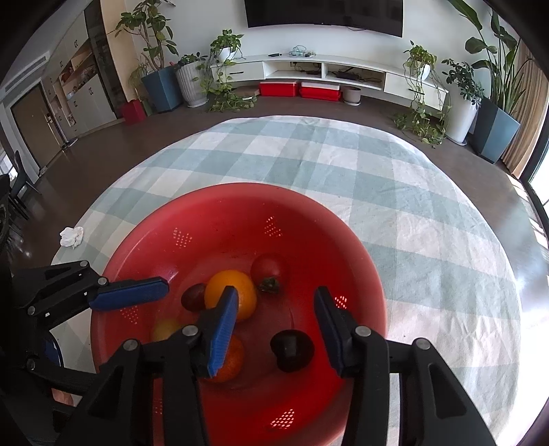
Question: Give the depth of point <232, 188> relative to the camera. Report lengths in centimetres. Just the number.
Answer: 16.3

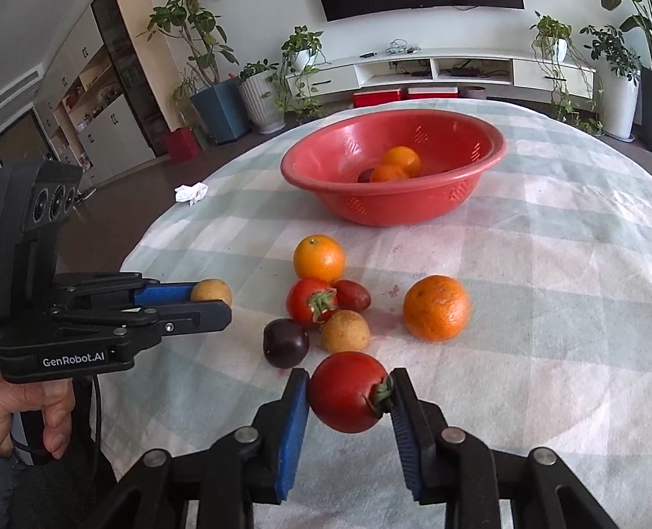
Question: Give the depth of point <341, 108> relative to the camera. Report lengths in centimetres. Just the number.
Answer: 212.0

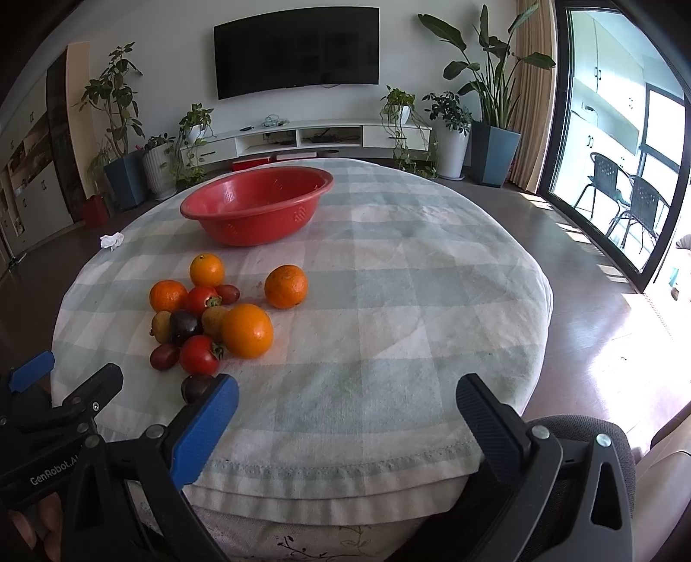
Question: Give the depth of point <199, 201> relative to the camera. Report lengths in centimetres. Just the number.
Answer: 30.1

